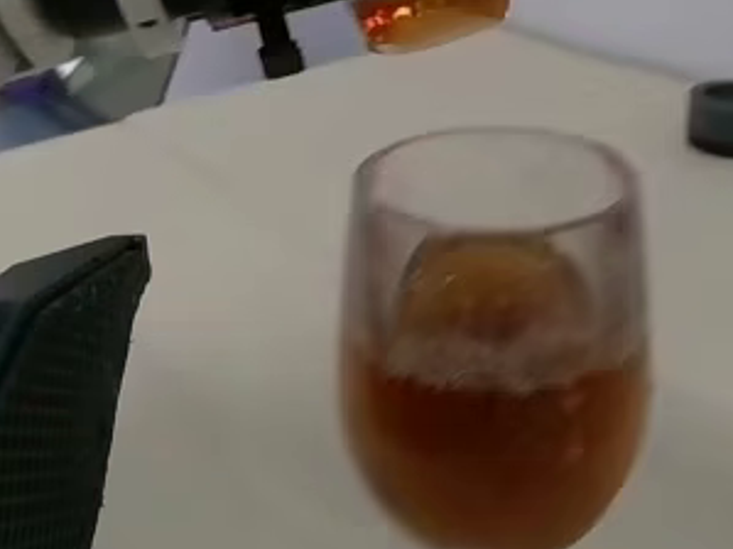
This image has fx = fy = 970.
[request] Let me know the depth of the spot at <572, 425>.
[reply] Approx. 0.187 m.
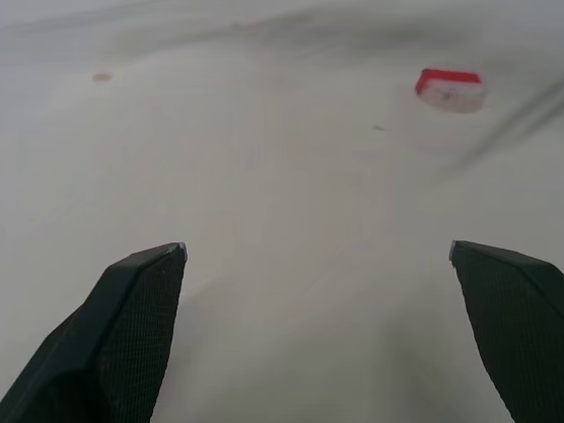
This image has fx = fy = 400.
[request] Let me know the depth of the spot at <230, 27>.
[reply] Approx. 0.288 m.
